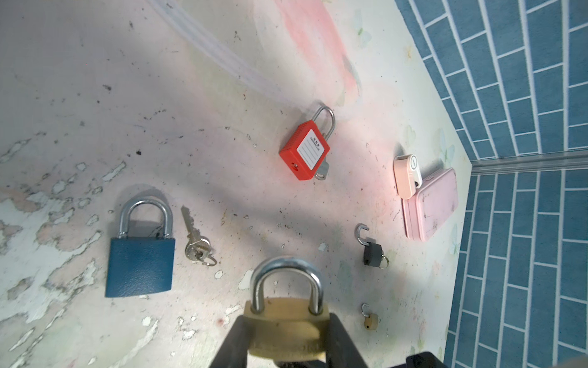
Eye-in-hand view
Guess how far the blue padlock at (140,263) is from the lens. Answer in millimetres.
132 millimetres.
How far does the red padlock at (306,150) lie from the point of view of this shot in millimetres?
219 millimetres.
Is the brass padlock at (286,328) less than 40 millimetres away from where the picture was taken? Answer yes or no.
No.
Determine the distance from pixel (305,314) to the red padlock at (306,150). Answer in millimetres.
160 millimetres.
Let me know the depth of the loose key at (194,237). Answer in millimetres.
165 millimetres.
